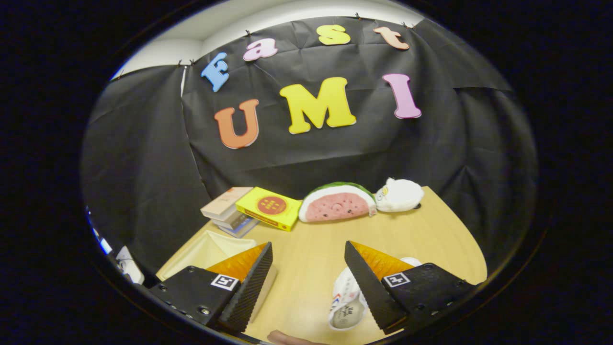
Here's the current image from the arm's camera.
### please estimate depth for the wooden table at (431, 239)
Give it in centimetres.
32.6 centimeters

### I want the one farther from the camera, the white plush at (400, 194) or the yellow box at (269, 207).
The yellow box

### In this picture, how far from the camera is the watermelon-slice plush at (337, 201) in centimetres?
53.9 centimeters

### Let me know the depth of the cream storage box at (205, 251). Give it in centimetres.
32.5 centimeters

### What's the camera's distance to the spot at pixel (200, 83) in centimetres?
73.8 centimeters

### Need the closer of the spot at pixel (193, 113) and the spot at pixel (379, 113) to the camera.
The spot at pixel (379, 113)

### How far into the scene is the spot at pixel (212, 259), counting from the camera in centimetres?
33.5 centimeters

